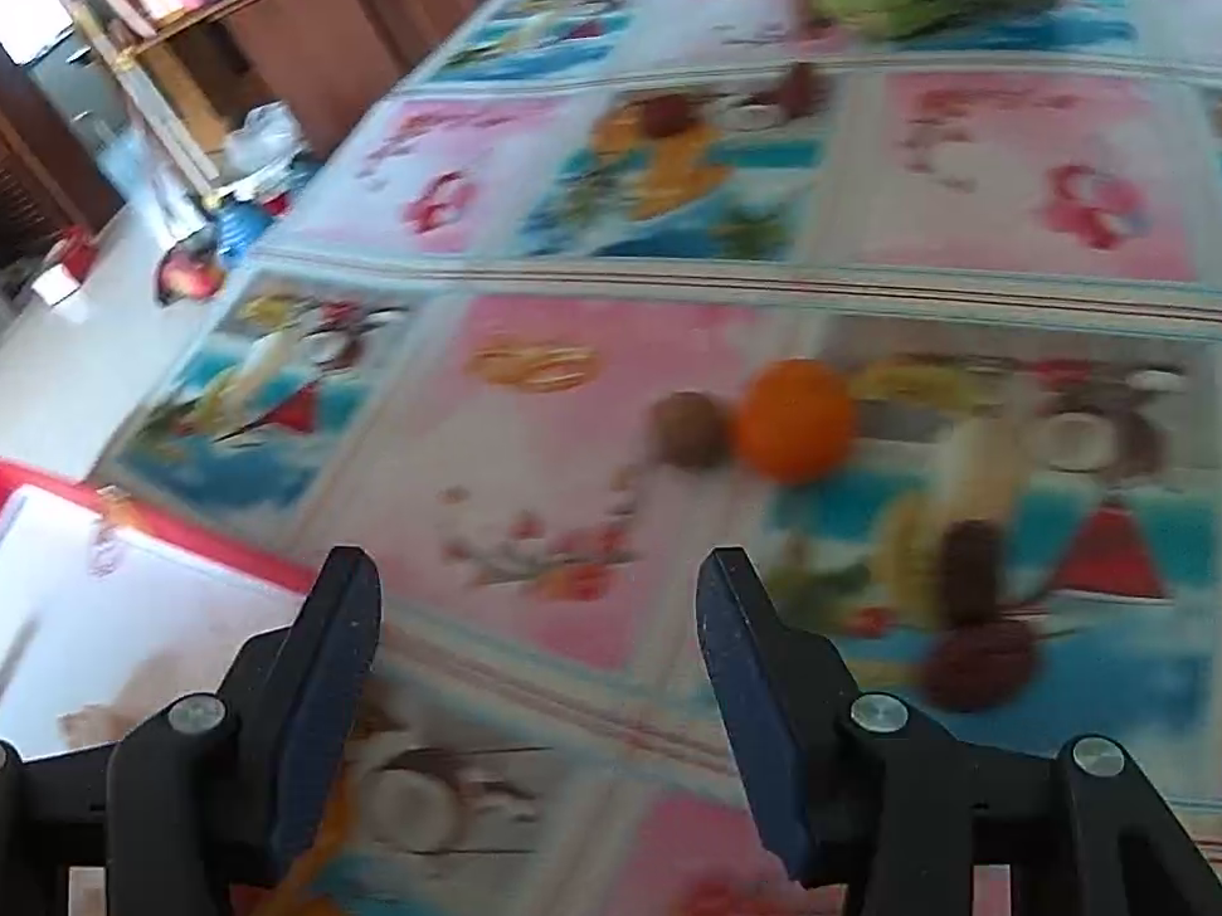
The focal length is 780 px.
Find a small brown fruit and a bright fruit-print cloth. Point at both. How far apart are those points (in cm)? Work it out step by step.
Small brown fruit: pixel (686, 432), depth ≈ 20.5 cm
Bright fruit-print cloth: pixel (1051, 167), depth ≈ 22.6 cm
Gap across the image ≈ 16.8 cm
Depth gap = 22.6 − 20.5 = 2.1 cm
Total distance = √(gap across the image² + depth gap²) = √(16.8² + 2.1²) = 16.9 cm
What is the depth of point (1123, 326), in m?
0.177
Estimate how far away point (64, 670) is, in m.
0.243
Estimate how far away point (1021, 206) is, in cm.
22.1
